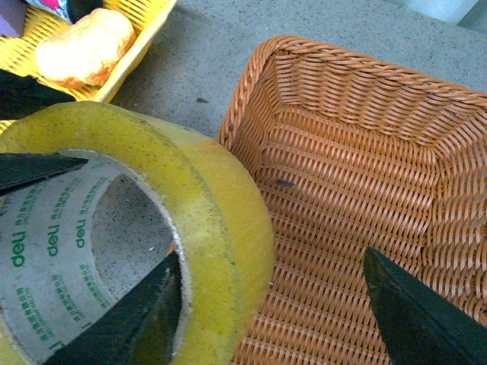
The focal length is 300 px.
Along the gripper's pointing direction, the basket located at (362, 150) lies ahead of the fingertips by 196 millimetres.
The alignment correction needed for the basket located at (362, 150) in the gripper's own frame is 106 millimetres to the right and 47 millimetres down.
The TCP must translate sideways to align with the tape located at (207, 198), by 18 millimetres to the left.
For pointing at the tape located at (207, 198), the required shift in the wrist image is up.
